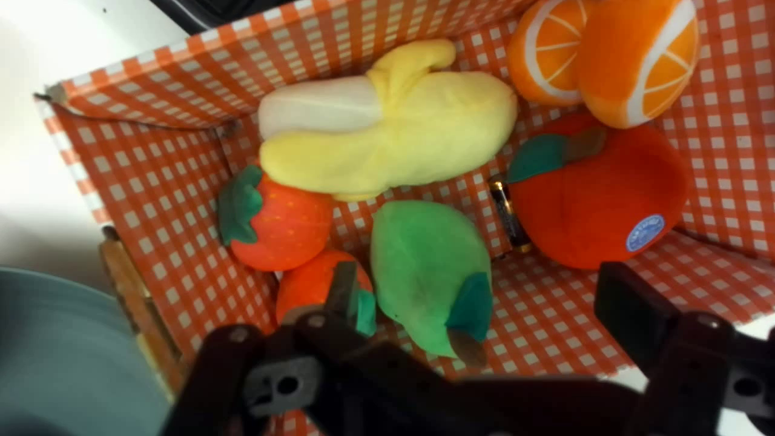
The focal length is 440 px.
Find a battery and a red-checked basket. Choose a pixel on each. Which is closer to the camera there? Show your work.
Battery: pixel (499, 188), depth: about 24.8 cm
Red-checked basket: pixel (149, 118), depth: about 17.4 cm
Compare the depths: 17.4 < 24.8
Answer: red-checked basket
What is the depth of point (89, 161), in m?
0.14
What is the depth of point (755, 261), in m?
0.21
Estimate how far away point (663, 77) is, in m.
0.17
